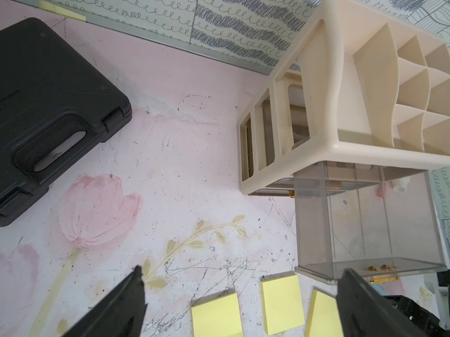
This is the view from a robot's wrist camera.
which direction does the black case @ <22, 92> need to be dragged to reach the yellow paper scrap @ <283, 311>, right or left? right
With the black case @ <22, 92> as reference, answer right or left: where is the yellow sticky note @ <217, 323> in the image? right
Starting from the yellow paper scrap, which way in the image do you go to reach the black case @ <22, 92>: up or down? up
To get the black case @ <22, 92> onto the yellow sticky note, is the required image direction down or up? down
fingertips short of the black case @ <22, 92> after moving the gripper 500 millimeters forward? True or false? False.
